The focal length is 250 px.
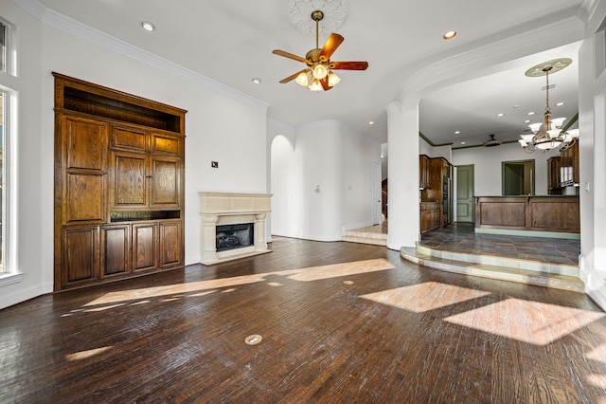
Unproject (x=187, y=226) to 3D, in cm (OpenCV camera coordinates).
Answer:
(-204, 43, 448)

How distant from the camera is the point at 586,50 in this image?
3074 millimetres

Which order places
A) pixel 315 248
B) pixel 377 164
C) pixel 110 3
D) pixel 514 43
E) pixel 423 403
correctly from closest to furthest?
pixel 423 403 < pixel 110 3 < pixel 514 43 < pixel 315 248 < pixel 377 164

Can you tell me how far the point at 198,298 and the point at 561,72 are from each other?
679 cm

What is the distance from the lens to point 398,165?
223 inches

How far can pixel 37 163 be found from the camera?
119 inches

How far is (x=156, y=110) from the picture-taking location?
4.17 meters

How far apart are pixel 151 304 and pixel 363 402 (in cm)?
245

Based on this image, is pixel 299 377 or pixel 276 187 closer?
pixel 299 377

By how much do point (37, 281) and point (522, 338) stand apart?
16.7 feet

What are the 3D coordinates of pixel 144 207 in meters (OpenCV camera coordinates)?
(-2.43, 0.08, 3.90)

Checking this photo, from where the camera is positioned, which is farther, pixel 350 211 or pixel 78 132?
pixel 350 211

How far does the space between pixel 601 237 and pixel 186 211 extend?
5634 mm

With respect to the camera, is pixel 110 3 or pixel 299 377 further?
pixel 110 3

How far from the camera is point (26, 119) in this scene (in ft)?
9.61

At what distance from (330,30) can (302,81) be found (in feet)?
2.64

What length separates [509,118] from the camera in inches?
268

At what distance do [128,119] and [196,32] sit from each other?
175 cm

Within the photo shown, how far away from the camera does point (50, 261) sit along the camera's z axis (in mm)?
3127

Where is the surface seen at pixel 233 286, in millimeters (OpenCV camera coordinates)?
(-929, 1131, 3395)

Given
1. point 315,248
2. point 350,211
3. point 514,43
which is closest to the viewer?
point 514,43

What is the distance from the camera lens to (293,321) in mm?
2424

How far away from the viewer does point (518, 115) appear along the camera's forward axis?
6.59 m
